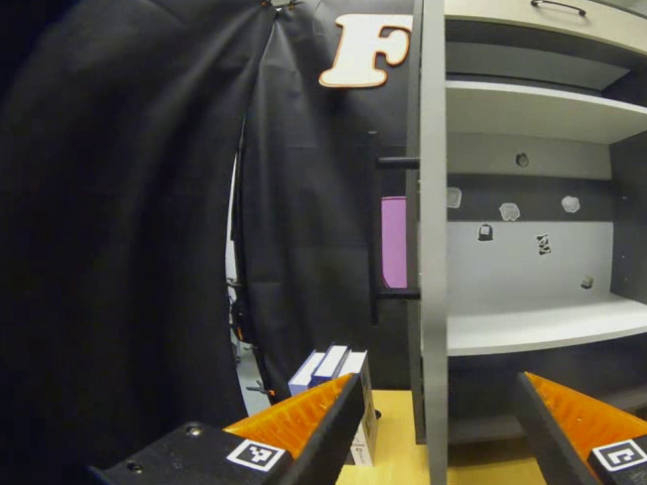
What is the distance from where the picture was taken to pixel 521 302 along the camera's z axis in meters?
0.566

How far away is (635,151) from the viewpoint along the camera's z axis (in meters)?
0.397

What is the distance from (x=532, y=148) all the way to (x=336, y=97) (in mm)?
501

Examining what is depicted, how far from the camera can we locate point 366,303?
750mm

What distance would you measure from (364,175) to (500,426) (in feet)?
2.163

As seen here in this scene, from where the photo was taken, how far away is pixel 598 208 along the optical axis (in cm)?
51.8

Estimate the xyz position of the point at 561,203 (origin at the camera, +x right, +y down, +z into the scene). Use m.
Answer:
(0.517, -0.102, 0.552)

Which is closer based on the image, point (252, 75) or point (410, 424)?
point (410, 424)

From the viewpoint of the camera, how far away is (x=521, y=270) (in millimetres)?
586

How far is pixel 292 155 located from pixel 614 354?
3.062 ft

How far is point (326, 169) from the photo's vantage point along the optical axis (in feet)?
2.492

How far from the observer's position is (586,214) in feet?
1.738

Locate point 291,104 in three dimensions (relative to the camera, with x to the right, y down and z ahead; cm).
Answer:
(-11.2, -40.0, 76.9)

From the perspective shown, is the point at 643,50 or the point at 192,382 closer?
the point at 643,50

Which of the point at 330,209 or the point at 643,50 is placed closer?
the point at 643,50

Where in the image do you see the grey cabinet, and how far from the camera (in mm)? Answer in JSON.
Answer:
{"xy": [548, 111], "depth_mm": 416}

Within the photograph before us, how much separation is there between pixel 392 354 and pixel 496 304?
31.3 centimetres

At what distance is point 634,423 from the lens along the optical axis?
5.0 cm
